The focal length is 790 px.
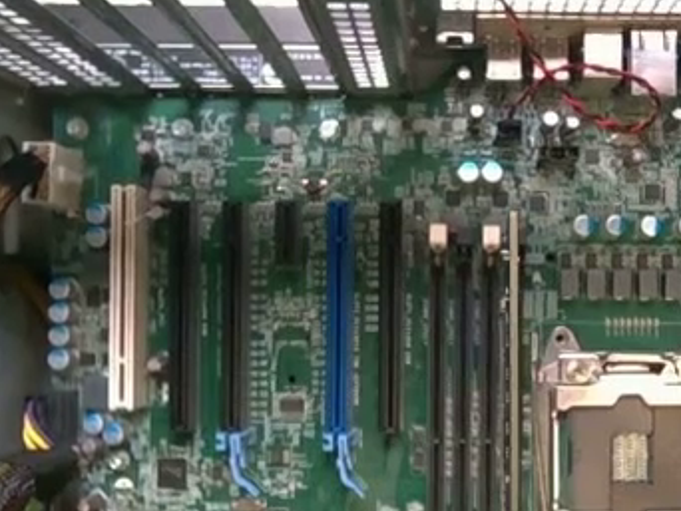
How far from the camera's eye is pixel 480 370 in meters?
0.305

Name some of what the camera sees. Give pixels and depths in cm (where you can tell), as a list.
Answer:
- ram [516, 420]
- socket [626, 456]: 29.5 cm

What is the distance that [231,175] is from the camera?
32.6cm

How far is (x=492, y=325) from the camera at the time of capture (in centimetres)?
30.6

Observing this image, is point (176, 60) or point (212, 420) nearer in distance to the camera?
point (176, 60)

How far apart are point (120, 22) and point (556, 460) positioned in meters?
0.217

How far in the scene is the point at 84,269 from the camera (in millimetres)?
329

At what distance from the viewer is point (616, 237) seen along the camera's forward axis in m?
0.302

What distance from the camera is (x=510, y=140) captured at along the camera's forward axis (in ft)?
1.020

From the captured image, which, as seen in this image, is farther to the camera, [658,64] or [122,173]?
[122,173]

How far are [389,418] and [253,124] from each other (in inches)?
5.10

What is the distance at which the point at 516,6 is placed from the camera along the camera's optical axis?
0.896ft

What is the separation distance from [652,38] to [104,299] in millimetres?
233

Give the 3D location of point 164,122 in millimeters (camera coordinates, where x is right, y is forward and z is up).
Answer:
(-69, 331, 53)

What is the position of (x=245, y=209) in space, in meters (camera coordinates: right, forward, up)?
(-0.036, 0.321, 0.018)

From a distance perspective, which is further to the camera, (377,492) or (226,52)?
(377,492)

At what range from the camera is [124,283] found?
31.4 centimetres

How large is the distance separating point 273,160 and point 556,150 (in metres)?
0.112
